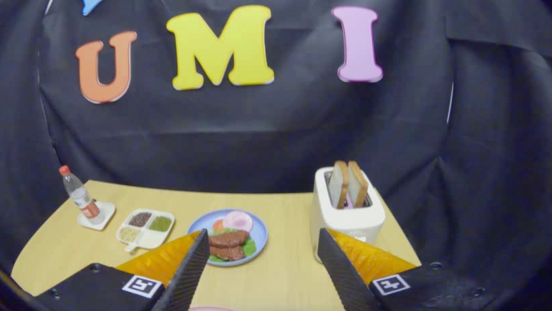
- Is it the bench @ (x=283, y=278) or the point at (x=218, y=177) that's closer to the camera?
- The bench @ (x=283, y=278).
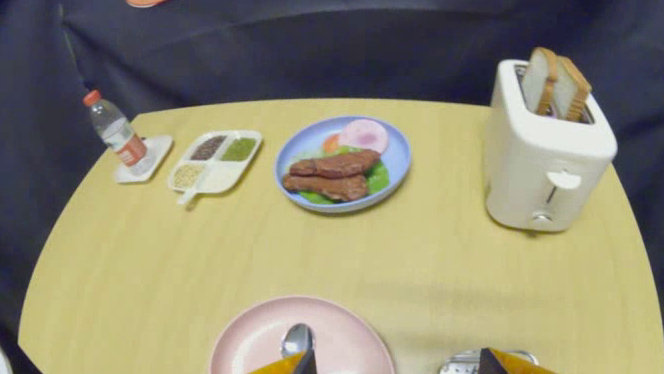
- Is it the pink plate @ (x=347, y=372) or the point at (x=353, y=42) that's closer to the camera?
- The pink plate @ (x=347, y=372).
